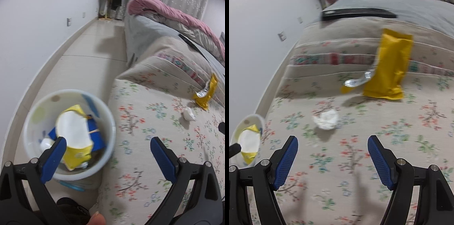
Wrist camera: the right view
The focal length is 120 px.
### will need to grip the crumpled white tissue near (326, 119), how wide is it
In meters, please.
0.041

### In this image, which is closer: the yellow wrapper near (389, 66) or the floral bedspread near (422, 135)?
floral bedspread

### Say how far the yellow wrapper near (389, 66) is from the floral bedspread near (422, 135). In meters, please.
0.124

